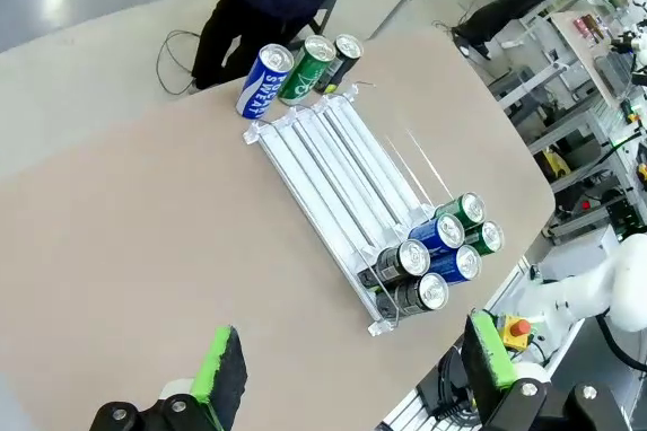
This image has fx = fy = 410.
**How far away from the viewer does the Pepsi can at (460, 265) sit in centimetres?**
~55.6 cm.

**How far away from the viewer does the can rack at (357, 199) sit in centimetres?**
~68.3 cm.

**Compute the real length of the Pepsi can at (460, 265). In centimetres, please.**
~6.6 cm.

